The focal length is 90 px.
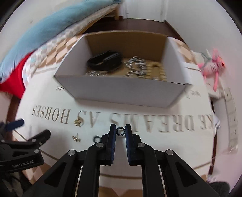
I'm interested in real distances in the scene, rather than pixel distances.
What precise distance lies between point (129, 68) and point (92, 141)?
0.155 meters

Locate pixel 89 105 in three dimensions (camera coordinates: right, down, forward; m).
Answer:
(-0.054, 0.004, 0.160)

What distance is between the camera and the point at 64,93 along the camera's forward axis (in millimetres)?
177

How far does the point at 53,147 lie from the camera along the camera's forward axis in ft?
0.427

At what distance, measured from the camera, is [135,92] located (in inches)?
4.55

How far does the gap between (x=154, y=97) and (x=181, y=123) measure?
7.3 centimetres

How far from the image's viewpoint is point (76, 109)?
0.522ft

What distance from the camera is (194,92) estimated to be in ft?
0.504

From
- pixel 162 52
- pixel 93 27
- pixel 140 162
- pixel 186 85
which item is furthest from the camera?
pixel 93 27

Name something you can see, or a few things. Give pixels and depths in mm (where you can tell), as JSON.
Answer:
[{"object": "cardboard box", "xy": [121, 92], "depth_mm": 121}, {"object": "white cloth", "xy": [176, 143], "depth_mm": 120}, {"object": "dark ring", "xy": [120, 131]}]

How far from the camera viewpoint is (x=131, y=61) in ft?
0.622

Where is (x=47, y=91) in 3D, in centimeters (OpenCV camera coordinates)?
(-18.8, -3.0, 18.7)

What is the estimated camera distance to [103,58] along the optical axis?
0.192 meters

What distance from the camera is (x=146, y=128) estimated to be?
136 millimetres

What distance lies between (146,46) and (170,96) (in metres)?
0.120

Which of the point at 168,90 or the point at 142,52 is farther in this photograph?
the point at 142,52

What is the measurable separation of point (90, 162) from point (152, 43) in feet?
0.682

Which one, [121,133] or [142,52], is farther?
[142,52]
